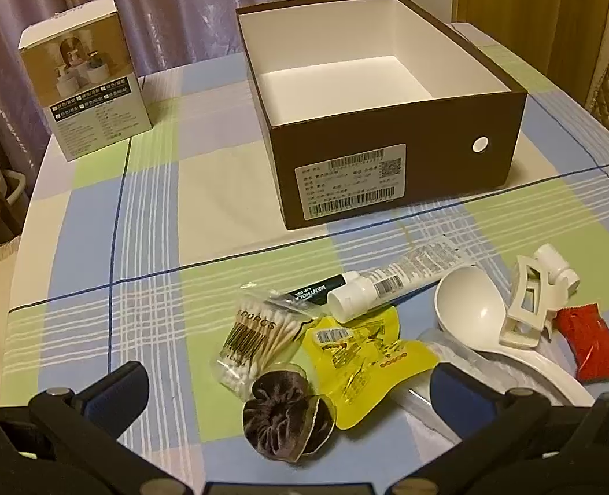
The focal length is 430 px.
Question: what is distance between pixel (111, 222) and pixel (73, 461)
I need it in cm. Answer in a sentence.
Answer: The direct distance between pixel (111, 222) and pixel (73, 461) works out to 41.1 cm.

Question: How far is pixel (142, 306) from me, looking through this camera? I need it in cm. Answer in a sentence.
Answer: Pixel (142, 306) lies at roughly 36.3 cm from the camera.

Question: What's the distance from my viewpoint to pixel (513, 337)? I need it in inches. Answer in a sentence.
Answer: Pixel (513, 337) lies at roughly 11.4 in from the camera.

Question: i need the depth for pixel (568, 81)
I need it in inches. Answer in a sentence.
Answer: From where the picture was taken, pixel (568, 81) is about 36.1 in away.

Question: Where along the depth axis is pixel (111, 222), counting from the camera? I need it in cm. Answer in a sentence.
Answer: Pixel (111, 222) sits 43.6 cm from the camera.

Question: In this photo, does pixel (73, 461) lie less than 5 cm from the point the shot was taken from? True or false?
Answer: False

